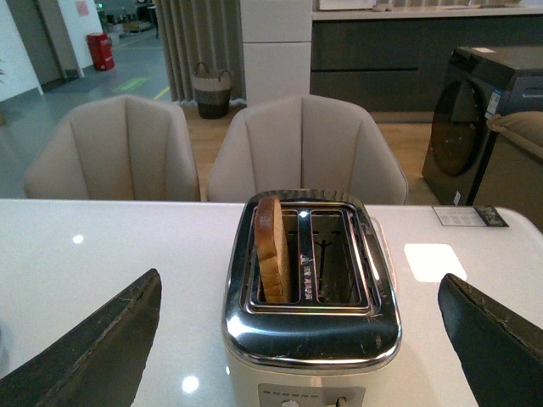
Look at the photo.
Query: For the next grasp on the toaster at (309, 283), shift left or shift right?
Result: Right
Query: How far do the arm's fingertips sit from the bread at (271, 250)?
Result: Around 0.212 meters
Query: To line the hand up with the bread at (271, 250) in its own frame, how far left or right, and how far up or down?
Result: Left 0.008 meters, then down 0.121 meters
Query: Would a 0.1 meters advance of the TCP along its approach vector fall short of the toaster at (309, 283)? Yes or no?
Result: Yes
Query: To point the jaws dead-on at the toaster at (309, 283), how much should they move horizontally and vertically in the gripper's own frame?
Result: Right 0.026 meters, then down 0.145 meters
